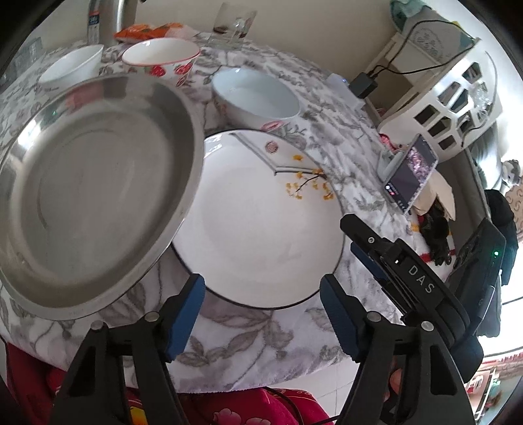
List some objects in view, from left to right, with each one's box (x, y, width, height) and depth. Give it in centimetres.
1. white ceramic plate: [173, 130, 171, 179]; 20.1 cm
2. white bowl: [211, 68, 89, 63]; 23.4 cm
3. black power adapter: [349, 73, 29, 26]; 34.7 cm

